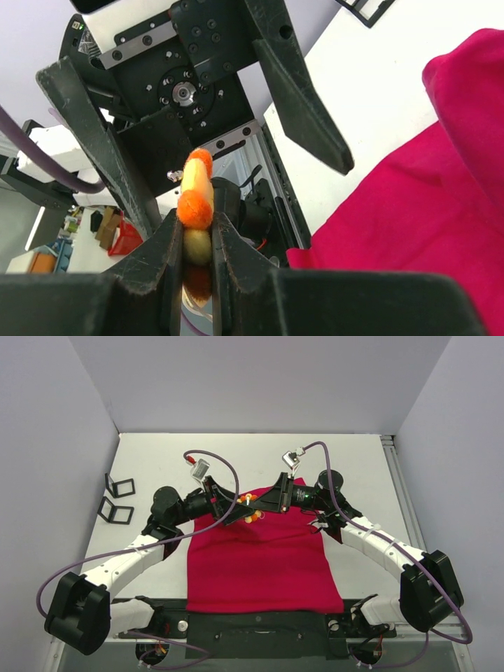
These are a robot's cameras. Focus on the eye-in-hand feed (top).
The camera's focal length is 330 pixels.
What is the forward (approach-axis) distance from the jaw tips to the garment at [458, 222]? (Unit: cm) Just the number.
8.2
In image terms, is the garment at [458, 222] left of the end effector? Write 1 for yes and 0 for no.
0
